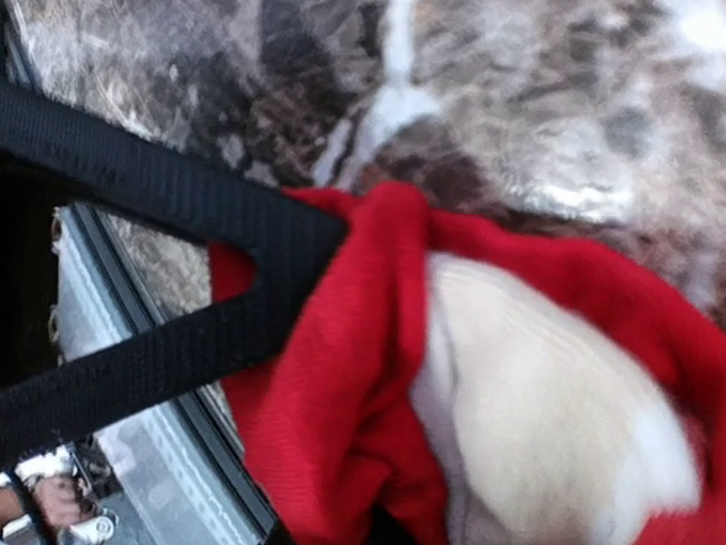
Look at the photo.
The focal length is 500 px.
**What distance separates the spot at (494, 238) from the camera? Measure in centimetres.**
About 6.3 centimetres

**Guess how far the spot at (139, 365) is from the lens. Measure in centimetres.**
About 5.9 centimetres

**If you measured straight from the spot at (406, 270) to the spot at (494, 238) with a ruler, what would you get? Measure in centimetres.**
About 1.2 centimetres

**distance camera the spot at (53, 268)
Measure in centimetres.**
About 8.6 centimetres

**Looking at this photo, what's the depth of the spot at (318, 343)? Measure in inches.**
About 2.5 inches

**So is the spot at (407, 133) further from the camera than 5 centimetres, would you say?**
Yes

